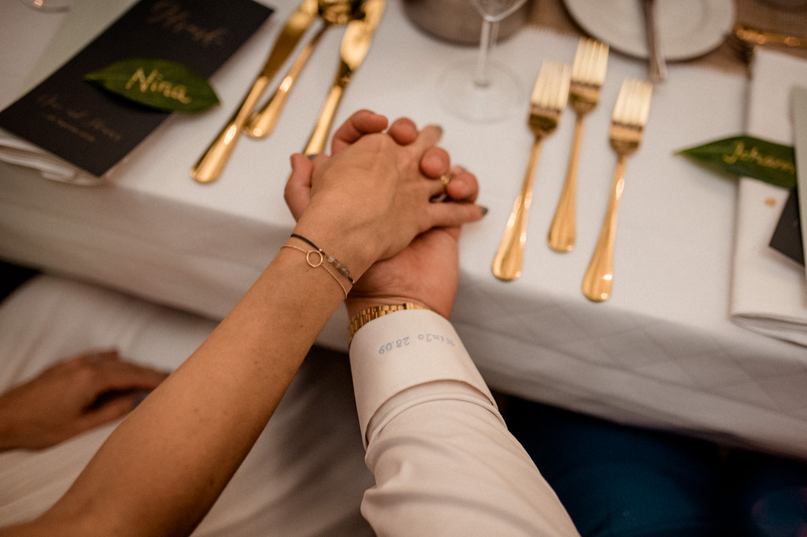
[request] What's the green leaf name tag near [157, 84]'s width?
[reply] around 3.9 cm
[request] Give me a length estimate for the green leaf name tag near [157, 84].
[reply] around 10.7 cm
[request] How long does the black cord bracelet near [327, 257] measure from end to end?
[reply] around 5.3 cm
